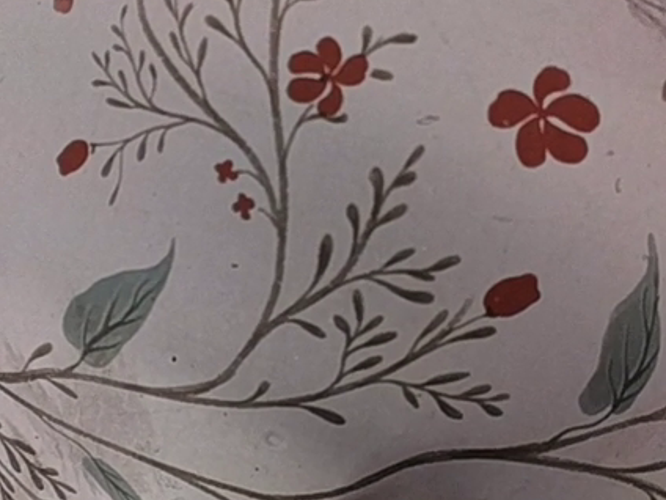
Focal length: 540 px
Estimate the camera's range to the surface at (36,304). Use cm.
9.9 centimetres
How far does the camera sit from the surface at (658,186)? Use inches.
3.0 inches
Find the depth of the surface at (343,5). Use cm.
8.1 centimetres
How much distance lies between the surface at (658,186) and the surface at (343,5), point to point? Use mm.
60 millimetres
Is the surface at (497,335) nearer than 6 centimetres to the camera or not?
no
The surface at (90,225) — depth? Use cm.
9.5 centimetres
